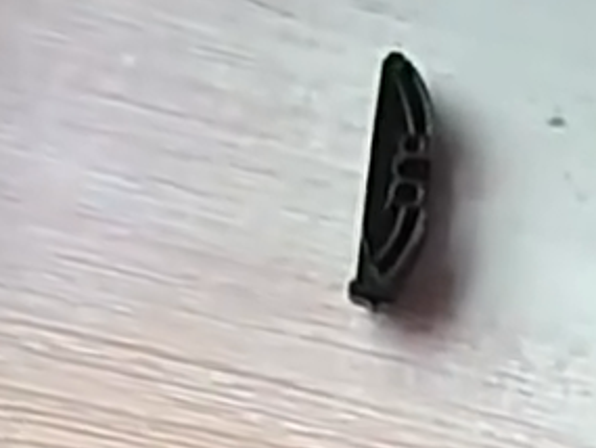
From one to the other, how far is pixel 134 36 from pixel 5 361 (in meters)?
0.114

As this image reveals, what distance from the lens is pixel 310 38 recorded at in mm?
447

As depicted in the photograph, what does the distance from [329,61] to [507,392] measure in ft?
0.403

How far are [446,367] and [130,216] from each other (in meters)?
0.106

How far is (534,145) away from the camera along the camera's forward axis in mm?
414

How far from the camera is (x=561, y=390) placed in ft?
1.235

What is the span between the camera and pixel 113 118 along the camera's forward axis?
44.2 cm

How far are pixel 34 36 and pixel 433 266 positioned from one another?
0.157 metres

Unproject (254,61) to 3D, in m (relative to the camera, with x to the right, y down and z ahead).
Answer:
(-0.014, -0.051, 0.446)

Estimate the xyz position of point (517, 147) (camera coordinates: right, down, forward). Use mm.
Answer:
(65, -22, 414)

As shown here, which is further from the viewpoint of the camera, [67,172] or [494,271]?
[67,172]

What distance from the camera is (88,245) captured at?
1.383 ft

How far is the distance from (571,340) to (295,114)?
112 mm

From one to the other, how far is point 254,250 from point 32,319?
0.065 metres

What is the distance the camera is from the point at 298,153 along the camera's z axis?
0.426 metres

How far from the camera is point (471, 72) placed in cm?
43.0

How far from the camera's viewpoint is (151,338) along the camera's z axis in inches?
15.87

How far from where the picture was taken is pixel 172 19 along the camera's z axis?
18.12 inches

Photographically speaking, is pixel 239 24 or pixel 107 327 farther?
pixel 239 24
